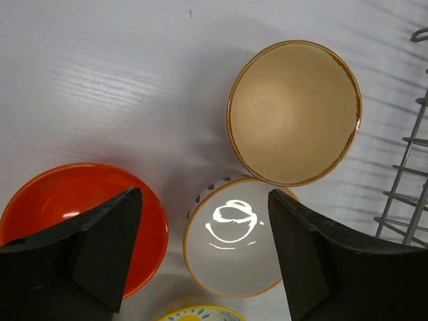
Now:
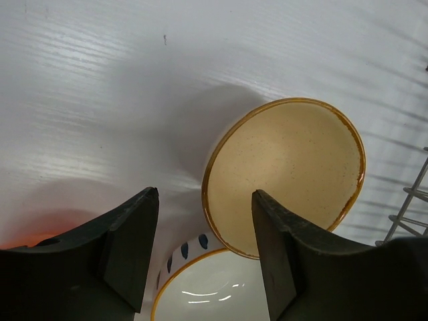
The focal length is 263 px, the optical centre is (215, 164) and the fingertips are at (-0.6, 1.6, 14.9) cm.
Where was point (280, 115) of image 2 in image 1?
[283, 65]
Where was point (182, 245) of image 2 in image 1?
[209, 186]
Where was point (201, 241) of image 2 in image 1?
[226, 178]
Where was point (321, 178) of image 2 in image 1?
[326, 122]
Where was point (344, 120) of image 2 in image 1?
[339, 61]
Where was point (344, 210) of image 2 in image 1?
[348, 144]
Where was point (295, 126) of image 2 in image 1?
[298, 76]
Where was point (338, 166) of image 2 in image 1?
[338, 109]
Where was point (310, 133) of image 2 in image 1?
[313, 83]
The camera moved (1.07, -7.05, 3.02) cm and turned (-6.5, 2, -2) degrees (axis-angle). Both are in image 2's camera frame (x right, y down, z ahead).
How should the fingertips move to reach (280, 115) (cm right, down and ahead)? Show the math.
In image 1: (283, 65)
Lens distortion: small
Without the rotation = (283, 65) rotated by (6.5, -2, 2) degrees = (281, 33)
Shift in y = 33 - 115 = -82 px
Pixels from centre = 33 - 164 = -131 px
Depth = (focal length * move down - pixels from centre * move ahead) / shift = (263 * (-7.05) - (-131) * 3.02) / (-82) = (-1854.15 - (-395.62)) / (-82) = -1458.53 / (-82) = 17.8 cm
Right of the camera = (x - centre x) * depth / focal length = (280 - 215) * 17.8 / 263 = 4.4 cm
Down from the camera = (y - centre y) * depth / focal length = (115 - 164) * 17.8 / 263 = -3.3 cm
From the fingertips = (right, down, depth) - fingertips = (4.4, -3.3, 17.8) - (-0.6, 1.6, 14.9) = (5.0, -4.9, 2.9) cm
Between the fingers? no
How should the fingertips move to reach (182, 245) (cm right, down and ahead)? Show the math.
In image 1: (209, 186)
Lens distortion: small
Without the rotation = (209, 186) rotated by (6.5, -2, 2) degrees = (200, 156)
Shift in y = 156 - 245 = -89 px
Pixels from centre = 156 - 164 = -8 px
Depth = (focal length * move down - pixels from centre * move ahead) / shift = (263 * (-7.05) - (-8) * 3.02) / (-89) = (-1854.15 - (-24.16)) / (-89) = -1829.99 / (-89) = 20.6 cm
Right of the camera = (x - centre x) * depth / focal length = (182 - 215) * 20.6 / 263 = -2.6 cm
Down from the camera = (y - centre y) * depth / focal length = (245 - 164) * 20.6 / 263 = 6.3 cm
From the fingertips = (right, down, depth) - fingertips = (-2.6, 6.3, 20.6) - (-0.6, 1.6, 14.9) = (-2.0, 4.7, 5.7) cm
Between the fingers? no
